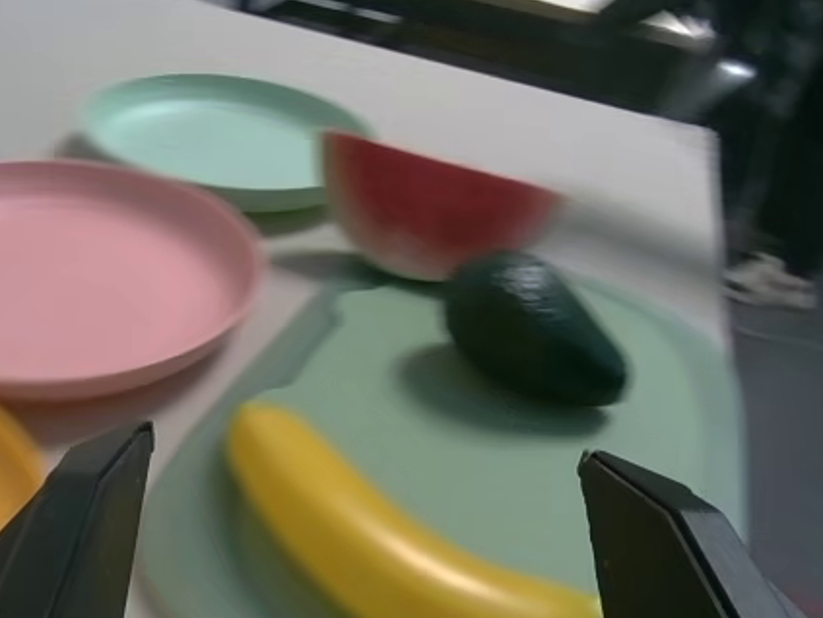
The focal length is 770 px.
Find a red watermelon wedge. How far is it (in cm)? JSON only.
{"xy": [422, 214], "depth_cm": 37.5}
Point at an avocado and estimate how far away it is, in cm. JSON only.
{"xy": [517, 321], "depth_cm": 33.1}
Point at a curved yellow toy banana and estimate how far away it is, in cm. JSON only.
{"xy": [468, 615], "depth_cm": 22.2}
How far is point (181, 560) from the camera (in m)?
0.260
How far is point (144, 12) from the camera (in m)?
0.738
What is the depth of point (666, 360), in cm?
39.6
